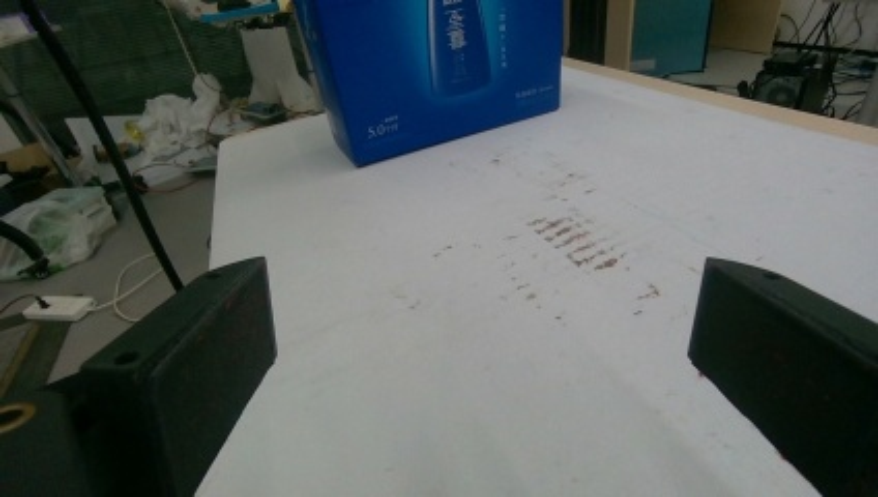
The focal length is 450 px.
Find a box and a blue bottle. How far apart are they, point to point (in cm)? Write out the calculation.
Box: at (437, 69), depth ≈ 43.6 cm
Blue bottle: at (458, 44), depth ≈ 43.1 cm
Difference across the image ≈ 3.0 cm
Depth difference = 43.6 - 43.1 = 0.5 cm
Distance = sqrt(difference across the image^2 + depth difference^2) = sqrt(3.0^2 + 0.5^2) = 3.0 cm
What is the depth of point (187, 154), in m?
2.631
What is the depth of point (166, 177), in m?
2.525
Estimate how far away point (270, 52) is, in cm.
251.8
